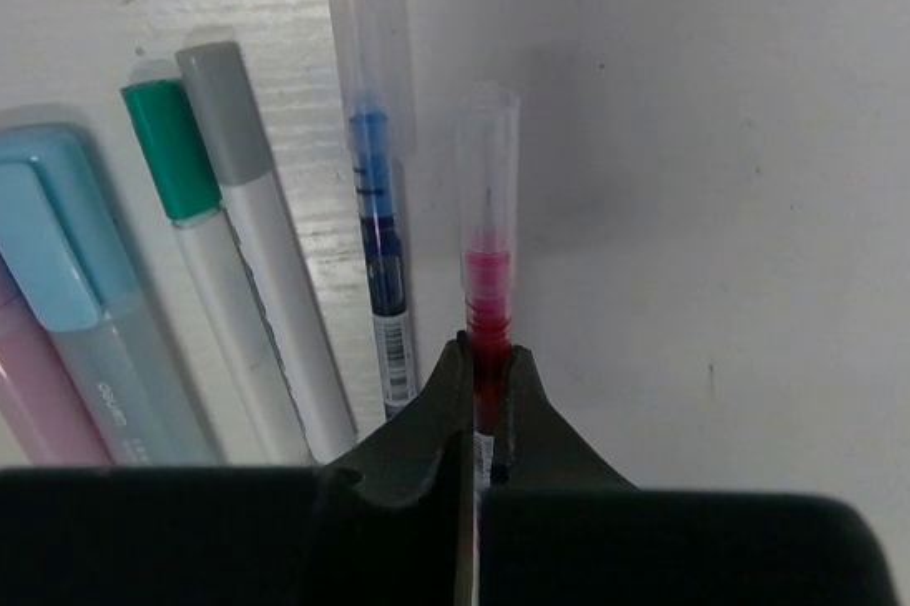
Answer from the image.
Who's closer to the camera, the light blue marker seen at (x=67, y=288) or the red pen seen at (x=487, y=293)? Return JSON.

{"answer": "red pen"}

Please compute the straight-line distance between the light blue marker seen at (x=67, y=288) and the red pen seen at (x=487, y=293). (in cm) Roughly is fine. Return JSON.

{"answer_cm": 10}

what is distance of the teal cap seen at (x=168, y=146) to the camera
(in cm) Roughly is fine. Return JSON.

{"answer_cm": 15}

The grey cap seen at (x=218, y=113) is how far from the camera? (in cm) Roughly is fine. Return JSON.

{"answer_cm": 15}

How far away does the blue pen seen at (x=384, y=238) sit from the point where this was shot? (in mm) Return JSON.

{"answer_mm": 166}

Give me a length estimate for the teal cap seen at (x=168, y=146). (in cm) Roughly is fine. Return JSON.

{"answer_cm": 3}

